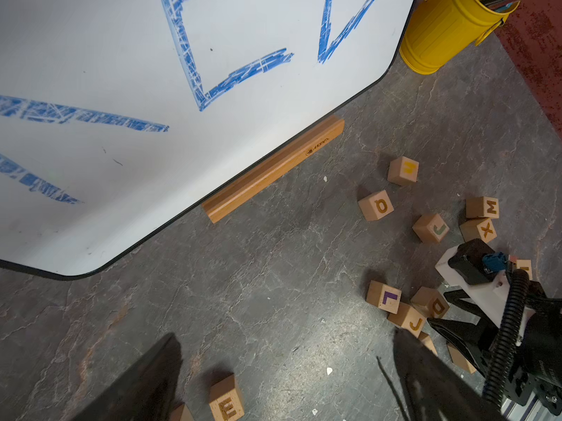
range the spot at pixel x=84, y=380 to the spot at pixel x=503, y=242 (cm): 61.5
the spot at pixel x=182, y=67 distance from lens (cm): 14.9
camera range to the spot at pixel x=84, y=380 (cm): 25.9
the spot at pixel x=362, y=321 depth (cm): 32.8
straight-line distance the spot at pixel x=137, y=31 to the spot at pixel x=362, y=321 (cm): 36.2
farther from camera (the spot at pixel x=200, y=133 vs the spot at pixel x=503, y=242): spot at pixel x=503, y=242
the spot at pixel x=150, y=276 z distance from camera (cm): 28.1
